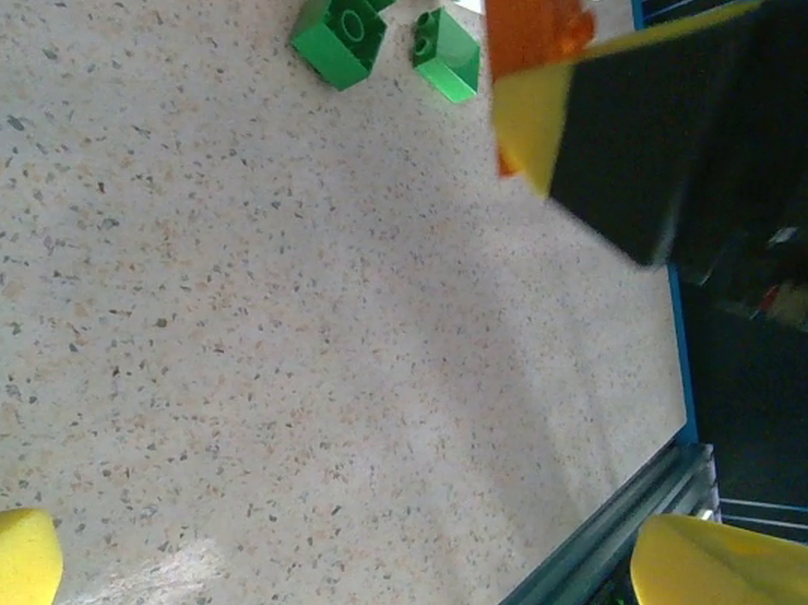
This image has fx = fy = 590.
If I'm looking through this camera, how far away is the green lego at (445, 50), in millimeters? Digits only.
304

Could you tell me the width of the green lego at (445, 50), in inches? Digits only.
1.7

